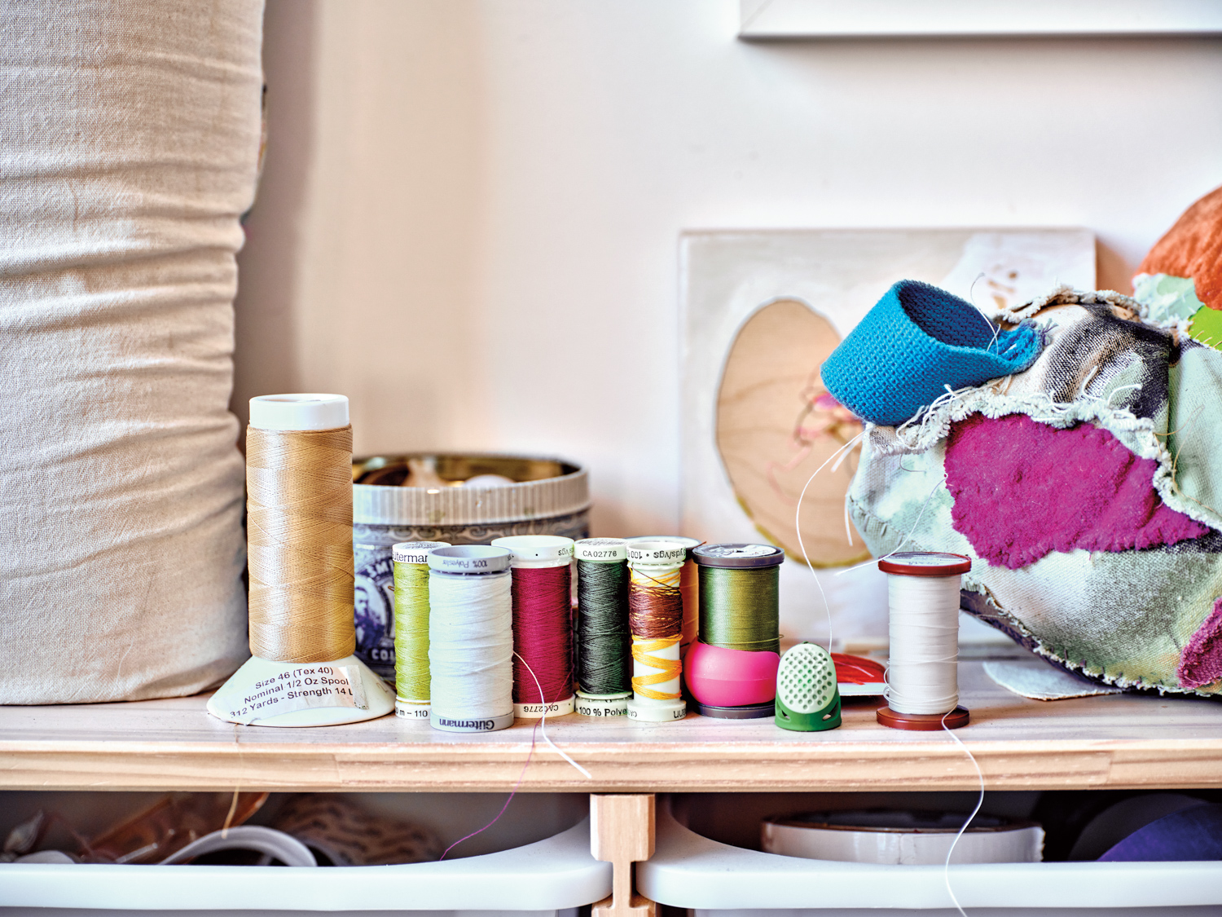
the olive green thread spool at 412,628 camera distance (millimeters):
364
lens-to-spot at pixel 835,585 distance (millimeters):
455
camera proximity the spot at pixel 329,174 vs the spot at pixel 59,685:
spot at pixel 59,685
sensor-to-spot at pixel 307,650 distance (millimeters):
365
